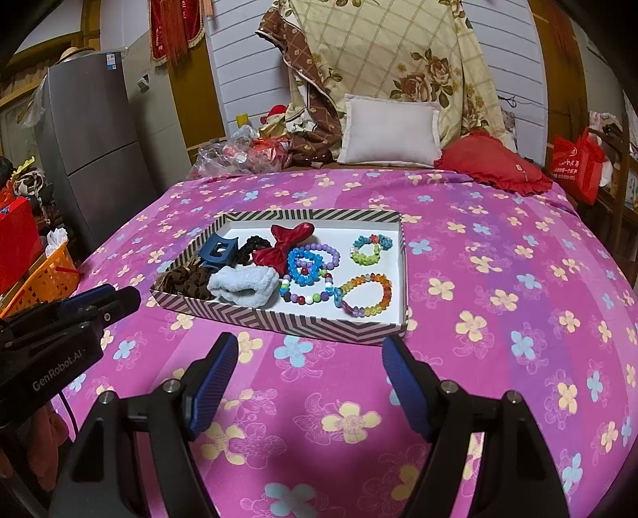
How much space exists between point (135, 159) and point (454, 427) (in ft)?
5.563

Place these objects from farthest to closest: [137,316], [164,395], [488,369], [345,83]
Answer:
[345,83]
[137,316]
[488,369]
[164,395]

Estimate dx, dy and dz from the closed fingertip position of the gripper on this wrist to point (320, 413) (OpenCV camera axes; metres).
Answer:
(0.010, 0.082, 0.053)

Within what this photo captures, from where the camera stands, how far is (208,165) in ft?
2.802

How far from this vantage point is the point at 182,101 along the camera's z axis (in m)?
1.082

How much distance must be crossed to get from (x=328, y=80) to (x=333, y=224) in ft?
2.779

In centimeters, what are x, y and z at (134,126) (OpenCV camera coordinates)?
(-107.2, -90.6, 101.4)

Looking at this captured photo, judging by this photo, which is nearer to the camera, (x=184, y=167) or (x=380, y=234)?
(x=380, y=234)

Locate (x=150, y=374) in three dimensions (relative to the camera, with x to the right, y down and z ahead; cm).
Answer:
(-18.6, 12.1, 22.8)

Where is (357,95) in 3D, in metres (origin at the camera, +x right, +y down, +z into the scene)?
(0.225, -0.796, 0.867)

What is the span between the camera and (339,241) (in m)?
0.379

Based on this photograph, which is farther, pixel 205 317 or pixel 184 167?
pixel 184 167

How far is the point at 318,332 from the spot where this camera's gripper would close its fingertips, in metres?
0.106

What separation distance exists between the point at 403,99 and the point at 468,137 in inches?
13.51

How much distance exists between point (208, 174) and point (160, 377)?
2.818 ft

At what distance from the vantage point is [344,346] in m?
0.234

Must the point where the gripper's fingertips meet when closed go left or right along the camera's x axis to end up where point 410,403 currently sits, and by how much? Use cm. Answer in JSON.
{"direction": "right", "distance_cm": 3.8}

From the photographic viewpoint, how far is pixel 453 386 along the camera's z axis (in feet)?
0.230

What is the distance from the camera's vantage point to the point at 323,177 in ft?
2.134

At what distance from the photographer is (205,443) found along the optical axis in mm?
165

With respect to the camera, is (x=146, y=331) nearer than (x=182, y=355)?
No

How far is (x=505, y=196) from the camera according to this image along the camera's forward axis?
45.3 centimetres

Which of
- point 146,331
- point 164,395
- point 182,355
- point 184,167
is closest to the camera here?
point 164,395

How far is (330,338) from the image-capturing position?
0.773 ft

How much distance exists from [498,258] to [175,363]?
46.9 centimetres

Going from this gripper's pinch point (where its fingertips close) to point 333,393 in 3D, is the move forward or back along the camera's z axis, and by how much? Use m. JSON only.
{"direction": "forward", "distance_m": 0.066}

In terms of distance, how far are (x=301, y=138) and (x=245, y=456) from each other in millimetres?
1023
